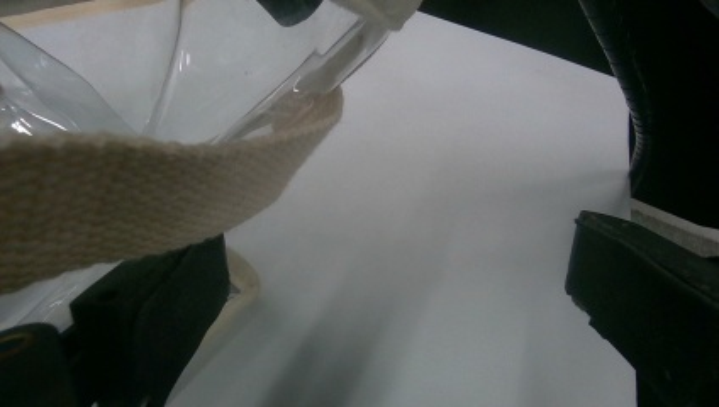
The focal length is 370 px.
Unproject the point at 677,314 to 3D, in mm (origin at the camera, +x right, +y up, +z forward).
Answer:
(53, -19, 61)

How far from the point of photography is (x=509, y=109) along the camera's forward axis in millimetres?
354

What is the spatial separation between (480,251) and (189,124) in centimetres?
21.2

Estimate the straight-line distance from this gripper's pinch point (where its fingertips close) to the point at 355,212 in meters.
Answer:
0.104

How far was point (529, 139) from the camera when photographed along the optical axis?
0.318 m

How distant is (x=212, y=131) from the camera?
26.2 cm

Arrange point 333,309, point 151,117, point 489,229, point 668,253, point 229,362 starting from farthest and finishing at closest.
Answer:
point 151,117 > point 489,229 > point 333,309 > point 229,362 > point 668,253

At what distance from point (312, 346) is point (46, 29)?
360 millimetres

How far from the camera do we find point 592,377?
166mm

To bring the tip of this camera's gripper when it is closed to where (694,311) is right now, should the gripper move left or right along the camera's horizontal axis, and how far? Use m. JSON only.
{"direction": "right", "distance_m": 0.045}

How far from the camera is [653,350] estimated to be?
0.066m

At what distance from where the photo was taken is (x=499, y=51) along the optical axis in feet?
1.542

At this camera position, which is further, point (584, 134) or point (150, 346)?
point (584, 134)

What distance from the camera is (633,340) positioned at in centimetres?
6.9

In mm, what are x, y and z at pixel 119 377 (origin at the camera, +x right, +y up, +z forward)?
(-40, -29, 61)

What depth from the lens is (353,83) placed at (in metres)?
0.333

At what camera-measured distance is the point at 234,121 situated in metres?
0.274

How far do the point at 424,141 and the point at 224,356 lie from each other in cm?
20.6

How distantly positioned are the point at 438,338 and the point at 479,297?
0.115 ft

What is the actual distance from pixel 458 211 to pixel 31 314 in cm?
21.1

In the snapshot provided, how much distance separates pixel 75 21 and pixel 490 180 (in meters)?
0.385

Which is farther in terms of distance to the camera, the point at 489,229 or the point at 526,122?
the point at 526,122

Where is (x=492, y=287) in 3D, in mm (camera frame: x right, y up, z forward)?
(70, -44, 194)

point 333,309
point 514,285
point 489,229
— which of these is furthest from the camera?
point 489,229

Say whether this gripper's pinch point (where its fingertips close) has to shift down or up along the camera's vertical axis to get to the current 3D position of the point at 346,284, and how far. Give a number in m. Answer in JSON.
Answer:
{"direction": "down", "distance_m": 0.032}

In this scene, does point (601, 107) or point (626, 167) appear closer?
point (626, 167)

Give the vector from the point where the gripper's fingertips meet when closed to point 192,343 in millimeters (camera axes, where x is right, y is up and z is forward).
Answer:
(-45, -22, -37)
